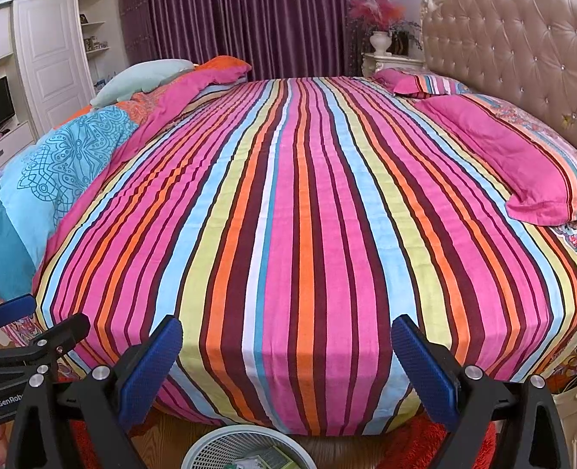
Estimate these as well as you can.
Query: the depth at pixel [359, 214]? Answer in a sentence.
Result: That's 14.7 inches.
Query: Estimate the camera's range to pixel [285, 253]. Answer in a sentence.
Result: Its depth is about 12.8 inches.
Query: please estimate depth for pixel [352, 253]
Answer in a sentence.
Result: Its depth is about 12.5 inches.
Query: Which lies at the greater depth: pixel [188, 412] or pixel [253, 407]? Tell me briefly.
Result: Pixel [188, 412].
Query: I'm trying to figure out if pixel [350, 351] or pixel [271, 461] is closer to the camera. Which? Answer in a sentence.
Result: Pixel [350, 351] is closer to the camera.
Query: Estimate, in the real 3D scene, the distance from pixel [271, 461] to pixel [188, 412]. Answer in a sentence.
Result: It's about 8.4 inches.
